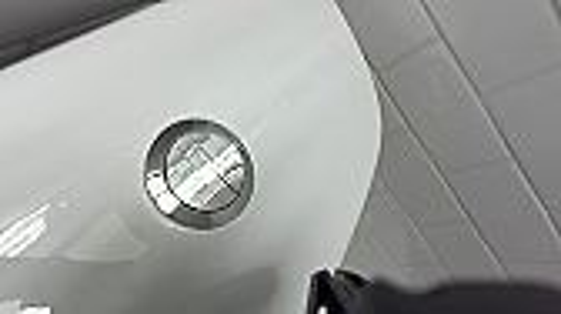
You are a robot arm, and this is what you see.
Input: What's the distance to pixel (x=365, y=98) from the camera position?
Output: approximately 26.0cm
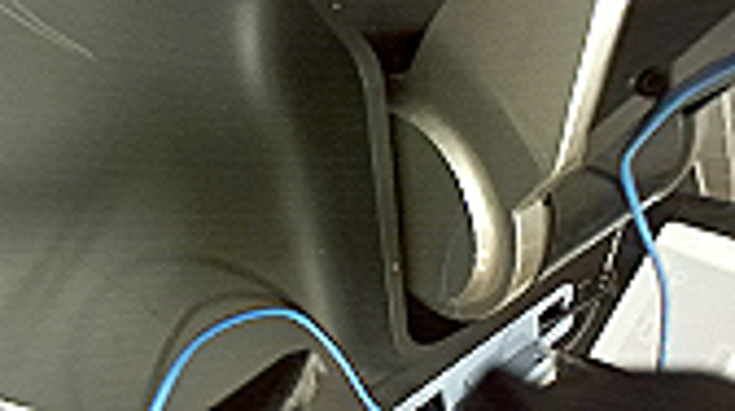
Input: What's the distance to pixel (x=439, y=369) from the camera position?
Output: approximately 29.1cm
